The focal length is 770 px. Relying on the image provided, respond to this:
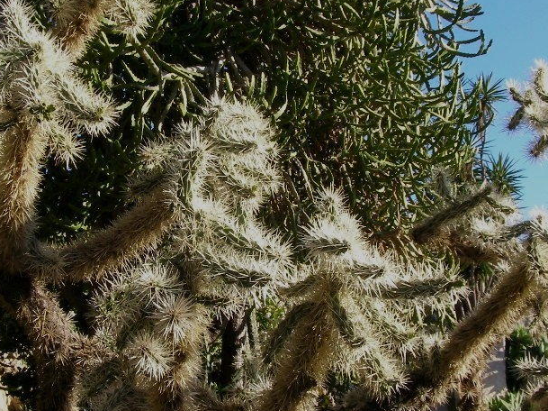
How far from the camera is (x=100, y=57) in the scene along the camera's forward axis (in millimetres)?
4065

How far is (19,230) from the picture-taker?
10.7 feet

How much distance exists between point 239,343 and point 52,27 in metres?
3.92

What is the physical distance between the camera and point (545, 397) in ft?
12.3

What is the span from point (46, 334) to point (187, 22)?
2.12 m

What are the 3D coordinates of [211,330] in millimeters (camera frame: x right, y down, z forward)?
(-510, 1023, 6276)

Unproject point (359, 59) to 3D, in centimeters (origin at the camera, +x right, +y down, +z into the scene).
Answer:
(52, -90, 471)

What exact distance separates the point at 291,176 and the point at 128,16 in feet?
6.54

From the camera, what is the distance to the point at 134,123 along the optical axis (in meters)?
4.17

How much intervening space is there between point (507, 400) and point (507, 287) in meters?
8.56

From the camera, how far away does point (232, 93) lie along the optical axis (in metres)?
4.34

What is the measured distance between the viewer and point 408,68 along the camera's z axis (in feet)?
15.0

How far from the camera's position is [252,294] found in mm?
2906

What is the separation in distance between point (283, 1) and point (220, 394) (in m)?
3.07

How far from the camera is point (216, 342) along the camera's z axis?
818 cm

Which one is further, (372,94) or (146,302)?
(372,94)

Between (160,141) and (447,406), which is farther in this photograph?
(447,406)

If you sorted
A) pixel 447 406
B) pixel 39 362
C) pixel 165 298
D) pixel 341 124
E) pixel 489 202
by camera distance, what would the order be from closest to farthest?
pixel 165 298, pixel 39 362, pixel 489 202, pixel 341 124, pixel 447 406

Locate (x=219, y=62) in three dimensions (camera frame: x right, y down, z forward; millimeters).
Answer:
(-327, -847, 4541)

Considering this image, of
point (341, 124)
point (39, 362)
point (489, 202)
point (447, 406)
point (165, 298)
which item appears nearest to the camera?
point (165, 298)

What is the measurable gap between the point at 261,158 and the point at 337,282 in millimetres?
726

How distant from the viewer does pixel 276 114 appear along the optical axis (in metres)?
4.28

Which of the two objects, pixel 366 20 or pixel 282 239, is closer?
pixel 366 20
